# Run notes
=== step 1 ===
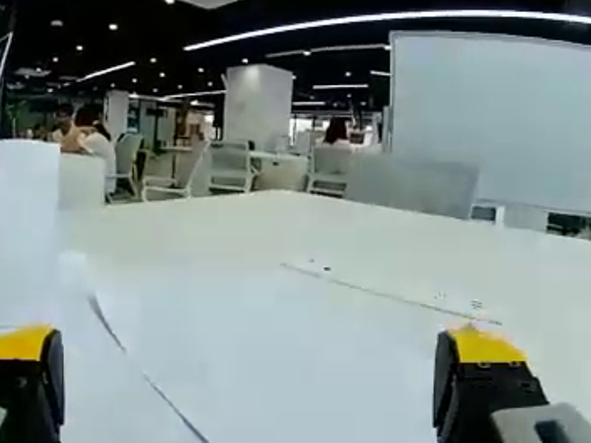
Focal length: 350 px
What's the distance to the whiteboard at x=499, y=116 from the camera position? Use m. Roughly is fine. 1.02 m
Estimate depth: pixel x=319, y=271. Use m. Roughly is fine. 0.45 m
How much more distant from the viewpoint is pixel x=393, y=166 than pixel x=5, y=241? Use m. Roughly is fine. 0.83 m
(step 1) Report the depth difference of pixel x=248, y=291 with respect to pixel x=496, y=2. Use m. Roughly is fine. -2.66 m
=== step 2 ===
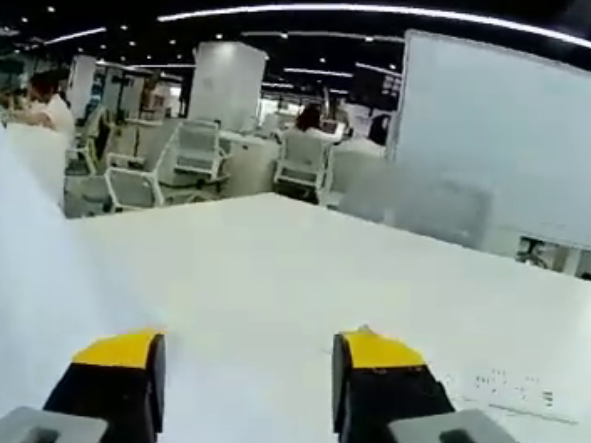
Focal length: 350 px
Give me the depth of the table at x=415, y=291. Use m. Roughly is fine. 0.52 m
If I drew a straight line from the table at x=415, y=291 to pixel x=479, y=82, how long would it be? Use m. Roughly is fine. 0.82 m
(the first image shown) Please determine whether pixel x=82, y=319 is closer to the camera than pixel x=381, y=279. yes
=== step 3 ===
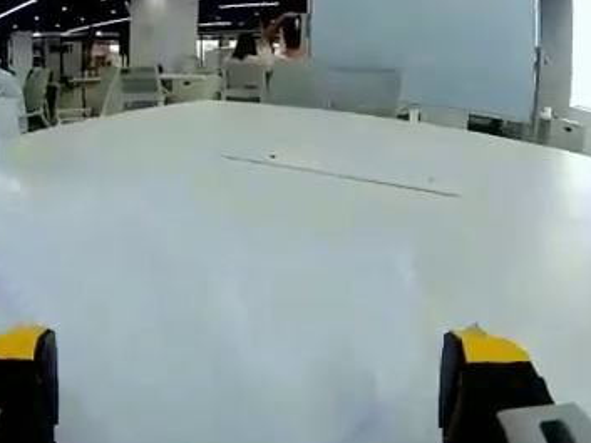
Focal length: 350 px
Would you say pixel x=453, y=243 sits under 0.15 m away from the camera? no
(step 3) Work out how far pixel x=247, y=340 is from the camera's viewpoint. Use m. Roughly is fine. 0.16 m
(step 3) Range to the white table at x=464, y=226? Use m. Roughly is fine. 0.29 m
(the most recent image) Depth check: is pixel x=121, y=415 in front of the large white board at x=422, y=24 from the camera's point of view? yes
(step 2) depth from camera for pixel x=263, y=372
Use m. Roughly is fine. 0.29 m
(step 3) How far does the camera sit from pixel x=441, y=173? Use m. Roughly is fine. 0.45 m
